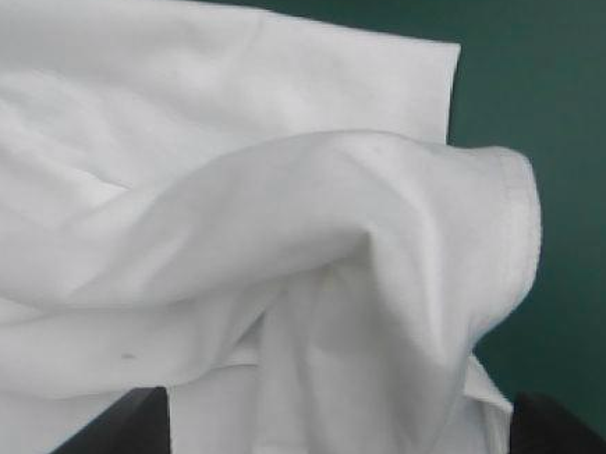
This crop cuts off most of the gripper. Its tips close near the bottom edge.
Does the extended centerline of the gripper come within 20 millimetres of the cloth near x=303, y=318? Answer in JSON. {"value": false}
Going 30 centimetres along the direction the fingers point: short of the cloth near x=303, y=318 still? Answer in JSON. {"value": false}
